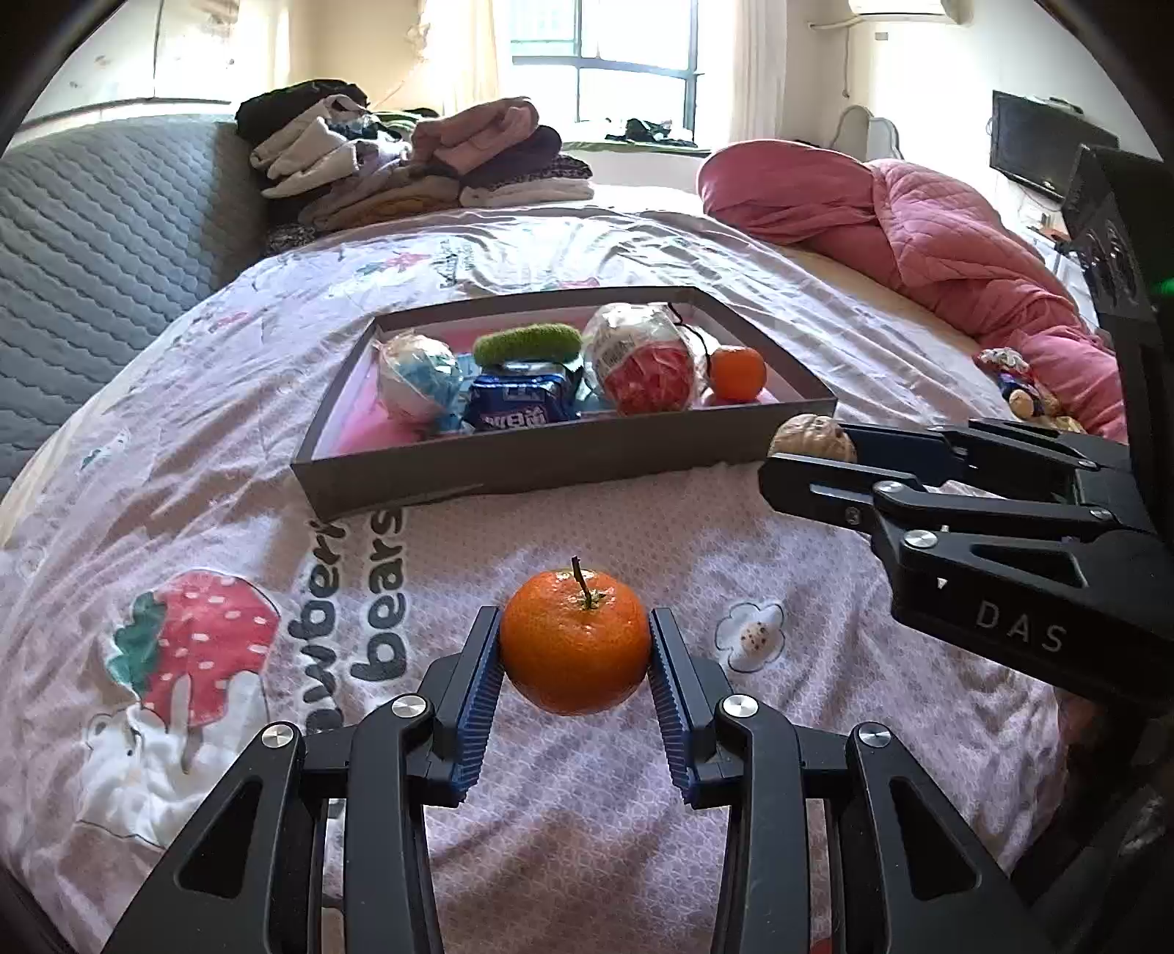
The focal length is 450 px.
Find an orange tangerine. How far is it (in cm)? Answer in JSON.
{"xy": [574, 641], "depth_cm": 9.7}
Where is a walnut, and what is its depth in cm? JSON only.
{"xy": [811, 439], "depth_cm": 13.2}
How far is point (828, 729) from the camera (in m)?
0.13
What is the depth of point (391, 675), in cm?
14.9
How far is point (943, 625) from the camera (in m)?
0.06
